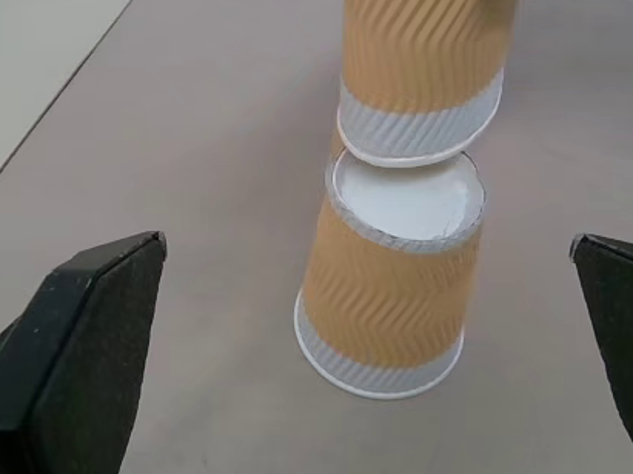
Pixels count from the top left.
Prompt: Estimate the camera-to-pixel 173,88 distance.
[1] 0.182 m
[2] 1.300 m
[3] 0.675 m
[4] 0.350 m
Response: [4] 0.350 m

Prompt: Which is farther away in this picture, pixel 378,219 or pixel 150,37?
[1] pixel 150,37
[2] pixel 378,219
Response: [1] pixel 150,37

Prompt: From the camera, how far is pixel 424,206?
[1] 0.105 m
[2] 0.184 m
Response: [2] 0.184 m

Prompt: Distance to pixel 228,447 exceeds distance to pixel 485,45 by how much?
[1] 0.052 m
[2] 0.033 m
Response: [1] 0.052 m

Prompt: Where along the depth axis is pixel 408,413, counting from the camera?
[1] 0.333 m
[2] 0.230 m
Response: [2] 0.230 m

